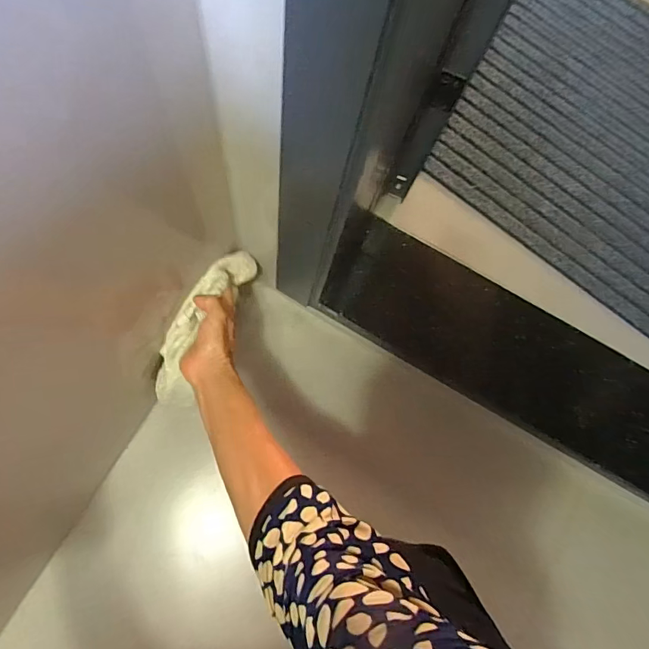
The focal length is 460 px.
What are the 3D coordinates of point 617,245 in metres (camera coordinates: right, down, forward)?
(0.442, -0.121, 0.698)

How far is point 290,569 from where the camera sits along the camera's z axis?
1.133 feet

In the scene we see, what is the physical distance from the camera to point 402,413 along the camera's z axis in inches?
28.25

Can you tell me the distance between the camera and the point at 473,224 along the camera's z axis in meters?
0.72

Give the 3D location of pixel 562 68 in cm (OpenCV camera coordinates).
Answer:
(43.6, -47.0, 83.5)

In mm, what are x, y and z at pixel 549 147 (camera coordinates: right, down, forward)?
(371, -292, 754)

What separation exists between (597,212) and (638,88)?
0.882ft

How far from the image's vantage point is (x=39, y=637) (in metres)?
0.58

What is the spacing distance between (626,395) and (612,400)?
0.02 m

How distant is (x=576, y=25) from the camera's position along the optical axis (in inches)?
32.17

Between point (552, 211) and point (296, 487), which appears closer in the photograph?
point (296, 487)

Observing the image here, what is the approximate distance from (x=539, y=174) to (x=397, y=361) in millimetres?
382

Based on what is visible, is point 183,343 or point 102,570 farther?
point 102,570

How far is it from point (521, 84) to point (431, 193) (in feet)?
0.86

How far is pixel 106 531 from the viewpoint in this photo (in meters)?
0.62

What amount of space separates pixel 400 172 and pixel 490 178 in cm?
18.6

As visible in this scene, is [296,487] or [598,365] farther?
[598,365]

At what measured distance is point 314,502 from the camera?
15.53 inches

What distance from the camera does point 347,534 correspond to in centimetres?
38.4

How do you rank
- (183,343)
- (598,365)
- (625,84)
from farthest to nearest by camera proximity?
1. (625,84)
2. (598,365)
3. (183,343)

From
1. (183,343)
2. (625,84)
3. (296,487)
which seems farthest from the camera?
(625,84)

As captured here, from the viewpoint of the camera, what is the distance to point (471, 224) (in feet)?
2.36

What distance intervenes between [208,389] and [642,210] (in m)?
0.75
